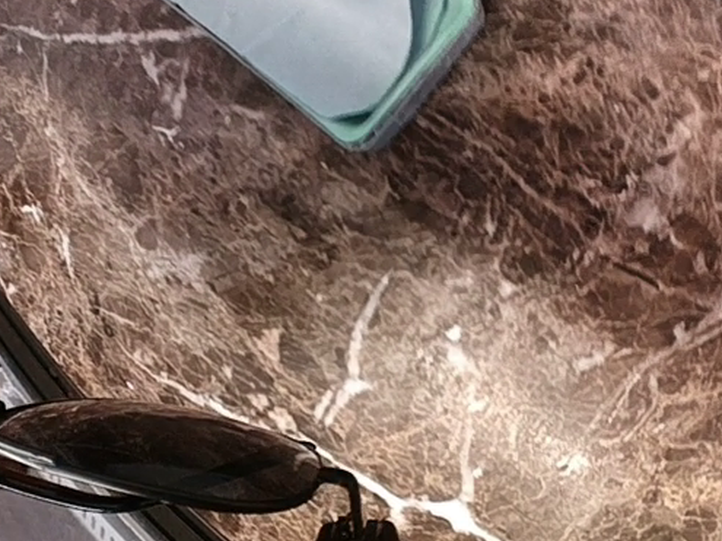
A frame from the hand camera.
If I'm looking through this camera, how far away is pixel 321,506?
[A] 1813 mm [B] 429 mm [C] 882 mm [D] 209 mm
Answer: D
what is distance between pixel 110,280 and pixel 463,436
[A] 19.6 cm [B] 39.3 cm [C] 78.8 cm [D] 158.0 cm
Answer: A
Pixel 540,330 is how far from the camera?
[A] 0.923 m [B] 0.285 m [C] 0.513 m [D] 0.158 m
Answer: D
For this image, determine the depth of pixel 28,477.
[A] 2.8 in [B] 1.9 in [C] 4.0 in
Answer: A
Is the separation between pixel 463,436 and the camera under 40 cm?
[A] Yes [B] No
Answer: A
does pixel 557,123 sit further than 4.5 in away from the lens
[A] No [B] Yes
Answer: B
